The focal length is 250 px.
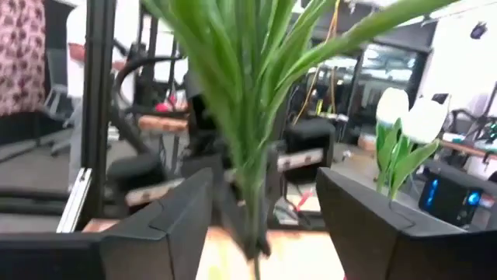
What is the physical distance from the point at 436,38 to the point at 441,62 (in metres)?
0.49

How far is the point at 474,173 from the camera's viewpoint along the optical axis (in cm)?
294.1

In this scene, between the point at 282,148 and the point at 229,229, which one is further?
the point at 282,148

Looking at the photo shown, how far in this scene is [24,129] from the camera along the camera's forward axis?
309.8 centimetres

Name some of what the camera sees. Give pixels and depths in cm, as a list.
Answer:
- leafy stalk (250,171): 12.9 cm

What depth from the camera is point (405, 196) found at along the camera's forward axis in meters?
3.39

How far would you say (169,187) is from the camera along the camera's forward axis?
0.20 metres

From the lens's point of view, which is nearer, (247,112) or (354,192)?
(354,192)

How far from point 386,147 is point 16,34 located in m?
3.87

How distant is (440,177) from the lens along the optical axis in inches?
114.53

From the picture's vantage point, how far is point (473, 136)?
3.10 meters

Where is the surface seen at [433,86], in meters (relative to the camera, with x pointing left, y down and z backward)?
(-3.093, -0.860, -4.169)

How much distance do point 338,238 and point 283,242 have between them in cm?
49.8

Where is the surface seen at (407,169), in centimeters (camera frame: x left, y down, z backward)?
(-19.7, 3.8, -30.9)

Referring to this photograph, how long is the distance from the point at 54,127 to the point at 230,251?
3.87 m

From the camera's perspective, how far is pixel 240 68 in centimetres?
11.1

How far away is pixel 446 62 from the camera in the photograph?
13.209 ft

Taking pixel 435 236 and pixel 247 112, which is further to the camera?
pixel 247 112
